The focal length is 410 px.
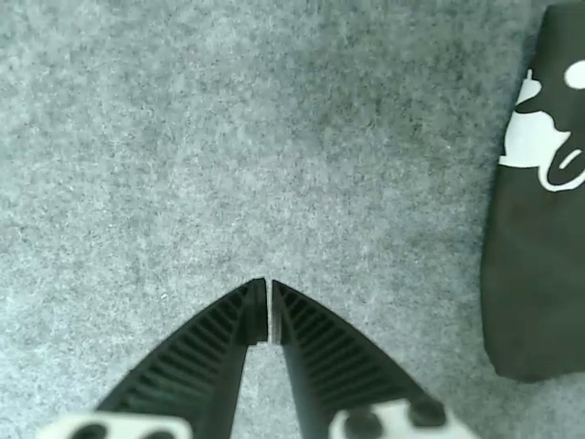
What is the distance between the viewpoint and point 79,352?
21.3cm

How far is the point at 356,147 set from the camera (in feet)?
0.59

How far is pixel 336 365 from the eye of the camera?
9.4 centimetres

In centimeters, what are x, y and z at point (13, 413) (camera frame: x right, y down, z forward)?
(-15.4, 10.7, 22.7)

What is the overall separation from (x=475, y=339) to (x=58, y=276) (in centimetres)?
21.0

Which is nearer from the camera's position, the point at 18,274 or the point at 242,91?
the point at 242,91

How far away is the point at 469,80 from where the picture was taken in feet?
0.56

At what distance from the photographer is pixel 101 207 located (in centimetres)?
18.8

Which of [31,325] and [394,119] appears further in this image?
[31,325]

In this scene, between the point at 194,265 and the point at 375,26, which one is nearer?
the point at 375,26

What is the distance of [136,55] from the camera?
16.7cm

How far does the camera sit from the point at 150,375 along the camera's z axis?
88mm

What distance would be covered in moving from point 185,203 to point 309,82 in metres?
0.08

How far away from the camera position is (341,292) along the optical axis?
20.2cm

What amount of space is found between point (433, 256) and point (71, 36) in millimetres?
183

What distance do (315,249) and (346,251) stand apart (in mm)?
15

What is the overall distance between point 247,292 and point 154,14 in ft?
0.39

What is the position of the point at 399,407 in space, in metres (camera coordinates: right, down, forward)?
(0.020, 0.035, 0.078)

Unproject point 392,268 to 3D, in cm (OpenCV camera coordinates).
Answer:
(4.9, 2.3, 19.8)

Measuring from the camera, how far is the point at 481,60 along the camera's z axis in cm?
16.9

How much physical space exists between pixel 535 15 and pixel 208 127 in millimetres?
139
